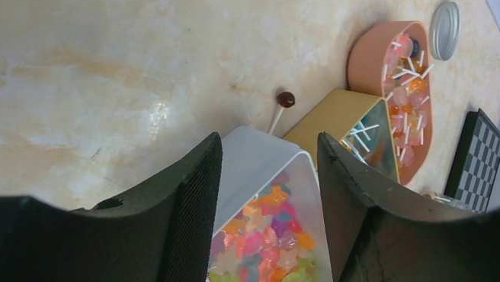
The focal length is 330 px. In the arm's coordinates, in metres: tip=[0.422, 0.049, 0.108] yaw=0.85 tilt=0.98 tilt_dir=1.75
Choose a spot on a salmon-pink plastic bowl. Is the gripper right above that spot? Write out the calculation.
Salmon-pink plastic bowl: at (366, 56)
Where the gripper would land: (174, 111)
Error right in the image ≈ 0.186 m
Error up in the image ≈ 0.032 m
Image right, in the arm's axes = (cos(yaw), sin(yaw)) = (cos(0.85), sin(0.85)) = (0.660, 0.751)
Image up, in the arm's axes = (-sin(yaw), cos(yaw)) = (-0.751, 0.660)
Move = error right * image right + error up * image up = 0.186 * (0.660, 0.751) + 0.032 * (-0.751, 0.660) = (0.099, 0.161) m
Goal = tip + move = (0.422, 0.049) + (0.099, 0.161) = (0.521, 0.210) m
Length of the move = sqrt(0.099^2 + 0.161^2) = 0.189 m
Lined up (within 0.02 m)? 0.189 >= 0.02, so no
